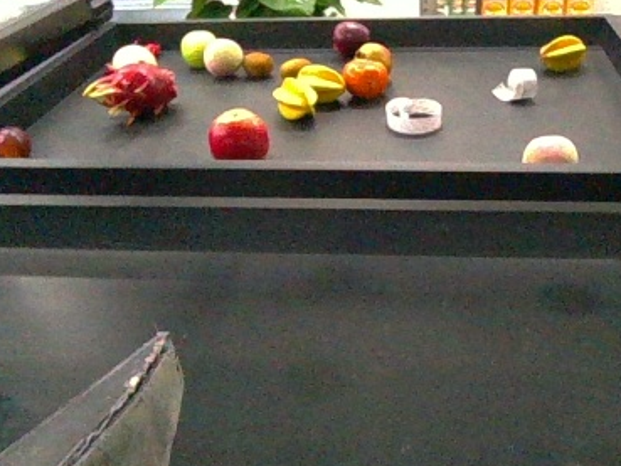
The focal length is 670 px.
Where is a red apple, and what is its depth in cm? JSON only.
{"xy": [238, 132], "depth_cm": 105.5}
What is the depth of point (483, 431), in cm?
61.8
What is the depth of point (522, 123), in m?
1.203
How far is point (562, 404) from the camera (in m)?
0.642
